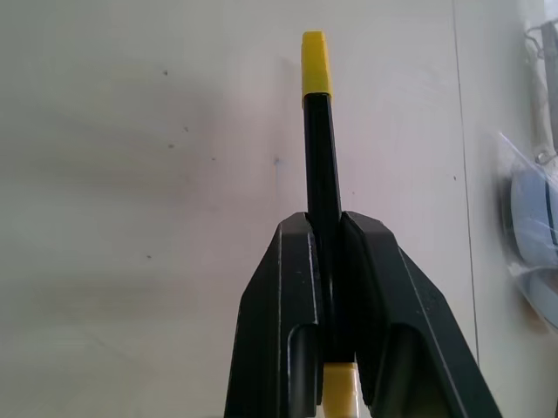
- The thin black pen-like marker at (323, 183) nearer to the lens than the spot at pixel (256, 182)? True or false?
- True
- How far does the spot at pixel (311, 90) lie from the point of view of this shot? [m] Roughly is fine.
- The depth is 0.11 m.
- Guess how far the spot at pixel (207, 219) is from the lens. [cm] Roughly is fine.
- About 14 cm from the camera.
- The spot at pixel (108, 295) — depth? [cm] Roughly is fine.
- Maybe 11 cm.
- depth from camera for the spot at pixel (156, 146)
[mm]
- Somewhere near 129 mm.
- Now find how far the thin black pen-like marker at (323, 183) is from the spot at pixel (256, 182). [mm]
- They're about 62 mm apart.
